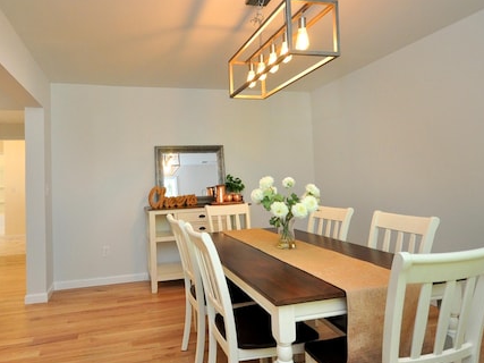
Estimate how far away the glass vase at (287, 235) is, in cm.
193.5
